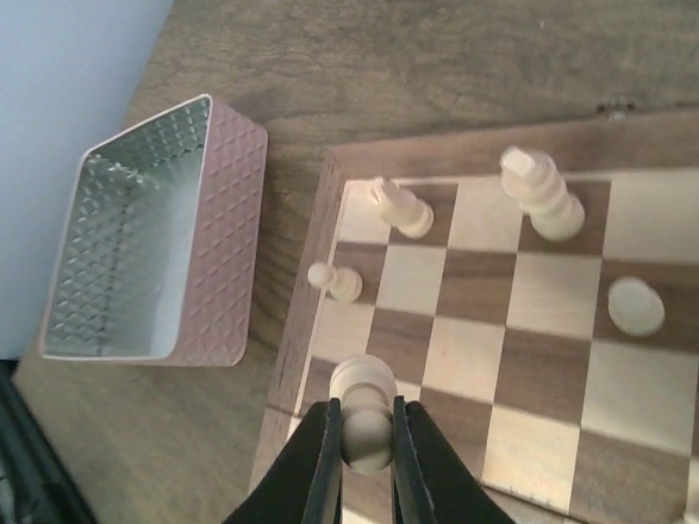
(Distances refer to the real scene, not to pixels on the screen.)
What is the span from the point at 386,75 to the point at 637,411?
222 mm

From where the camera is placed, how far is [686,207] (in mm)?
152

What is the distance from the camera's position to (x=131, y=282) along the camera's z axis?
39.4 cm

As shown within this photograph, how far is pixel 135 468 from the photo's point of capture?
1.088 feet

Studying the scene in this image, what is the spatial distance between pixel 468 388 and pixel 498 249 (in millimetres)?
57

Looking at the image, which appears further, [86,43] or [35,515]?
[86,43]

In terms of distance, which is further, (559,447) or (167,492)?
(167,492)

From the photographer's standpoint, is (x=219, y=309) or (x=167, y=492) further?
(x=167, y=492)

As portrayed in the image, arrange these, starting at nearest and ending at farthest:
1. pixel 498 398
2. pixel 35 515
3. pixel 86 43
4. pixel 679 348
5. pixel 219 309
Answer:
pixel 679 348, pixel 498 398, pixel 219 309, pixel 35 515, pixel 86 43

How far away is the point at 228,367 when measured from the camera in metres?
0.301

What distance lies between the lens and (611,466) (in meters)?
0.147

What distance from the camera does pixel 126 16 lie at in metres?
0.516

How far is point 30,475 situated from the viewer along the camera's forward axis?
394 millimetres

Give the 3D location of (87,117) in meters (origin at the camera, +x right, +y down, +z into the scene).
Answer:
(-0.291, -0.161, 0.517)

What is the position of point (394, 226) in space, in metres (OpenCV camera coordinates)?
(0.020, -0.015, 0.203)

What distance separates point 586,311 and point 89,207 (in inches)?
15.20

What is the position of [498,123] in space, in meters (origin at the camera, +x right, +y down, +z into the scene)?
(0.074, -0.069, 0.229)

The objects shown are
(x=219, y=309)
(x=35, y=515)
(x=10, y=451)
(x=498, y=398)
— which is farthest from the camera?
(x=10, y=451)

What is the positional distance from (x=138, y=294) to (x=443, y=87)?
11.29 inches

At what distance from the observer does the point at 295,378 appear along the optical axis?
0.232 metres

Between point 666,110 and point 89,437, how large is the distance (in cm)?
43.9

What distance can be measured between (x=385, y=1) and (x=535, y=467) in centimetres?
28.0

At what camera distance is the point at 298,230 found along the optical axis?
0.293 meters
